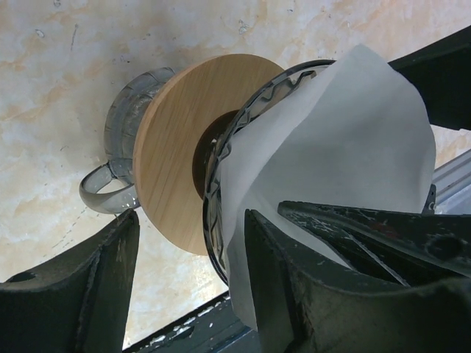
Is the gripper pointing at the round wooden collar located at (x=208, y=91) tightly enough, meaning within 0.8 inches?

No

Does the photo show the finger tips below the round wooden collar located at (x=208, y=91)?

Yes

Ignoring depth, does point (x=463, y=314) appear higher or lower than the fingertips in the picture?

Lower

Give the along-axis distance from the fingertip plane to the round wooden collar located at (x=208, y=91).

5.8 centimeters

